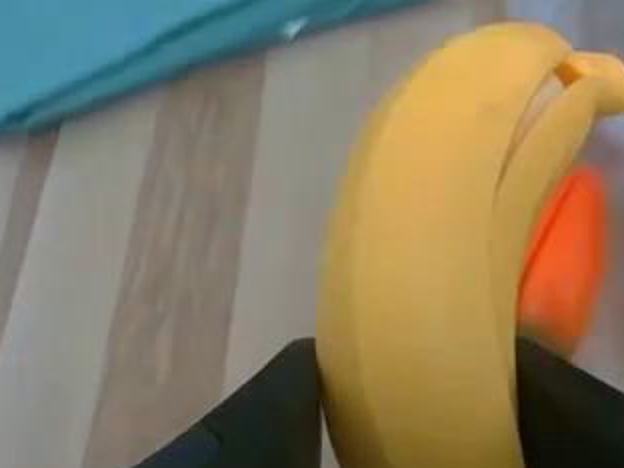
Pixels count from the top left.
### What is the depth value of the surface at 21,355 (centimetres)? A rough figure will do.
roughly 25 centimetres

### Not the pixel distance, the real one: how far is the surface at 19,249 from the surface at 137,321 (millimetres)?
roughly 64 millimetres

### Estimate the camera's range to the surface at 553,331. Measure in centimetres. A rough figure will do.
roughly 18 centimetres

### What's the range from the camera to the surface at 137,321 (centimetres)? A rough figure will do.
roughly 24 centimetres

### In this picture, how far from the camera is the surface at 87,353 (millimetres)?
roughly 243 millimetres

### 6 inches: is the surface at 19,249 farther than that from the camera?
yes

